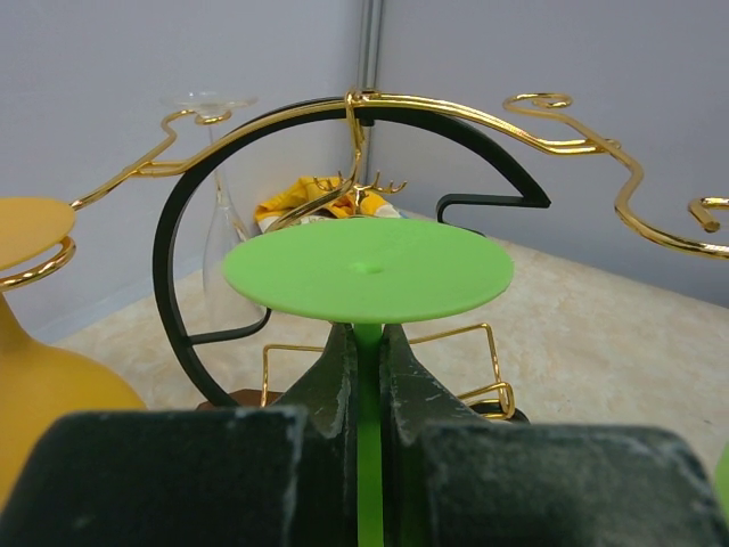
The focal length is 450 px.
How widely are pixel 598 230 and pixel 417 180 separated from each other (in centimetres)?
34.2

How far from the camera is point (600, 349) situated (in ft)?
1.770

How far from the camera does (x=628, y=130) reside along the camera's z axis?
2.198 feet

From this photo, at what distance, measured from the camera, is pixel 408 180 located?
0.897 m

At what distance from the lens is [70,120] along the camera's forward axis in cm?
44.1

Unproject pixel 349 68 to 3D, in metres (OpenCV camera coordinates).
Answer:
(-0.039, -0.375, 0.810)

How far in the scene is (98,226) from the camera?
502mm

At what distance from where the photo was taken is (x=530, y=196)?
215 mm

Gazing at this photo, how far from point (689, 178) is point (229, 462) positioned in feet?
2.636

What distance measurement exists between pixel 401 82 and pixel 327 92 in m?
0.145

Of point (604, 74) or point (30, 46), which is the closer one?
point (30, 46)

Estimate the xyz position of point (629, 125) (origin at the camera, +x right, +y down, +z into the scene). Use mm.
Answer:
(392, -224, 667)

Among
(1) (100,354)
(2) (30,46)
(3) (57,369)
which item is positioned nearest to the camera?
(3) (57,369)

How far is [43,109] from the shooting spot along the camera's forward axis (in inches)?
16.48

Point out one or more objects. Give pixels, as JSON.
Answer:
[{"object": "green glass", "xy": [367, 270]}]

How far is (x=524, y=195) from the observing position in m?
0.216

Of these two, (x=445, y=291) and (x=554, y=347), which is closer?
(x=445, y=291)

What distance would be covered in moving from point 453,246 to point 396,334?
0.030 m
